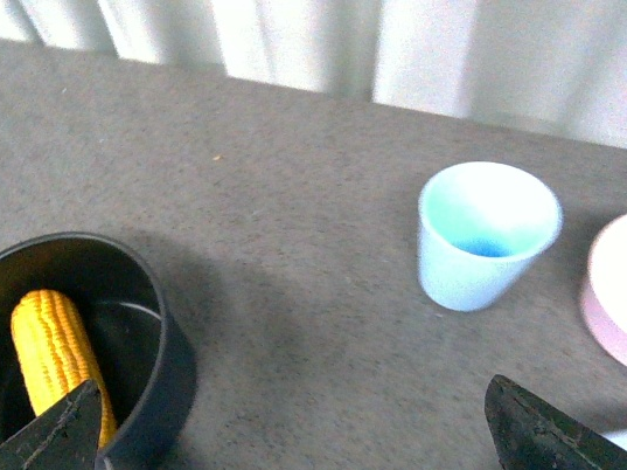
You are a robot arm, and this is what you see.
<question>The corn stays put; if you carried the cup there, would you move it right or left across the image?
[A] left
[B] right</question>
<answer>[A]</answer>
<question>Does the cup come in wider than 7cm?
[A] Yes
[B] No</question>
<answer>[A]</answer>
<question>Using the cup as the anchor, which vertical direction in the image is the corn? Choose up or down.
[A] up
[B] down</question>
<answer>[B]</answer>
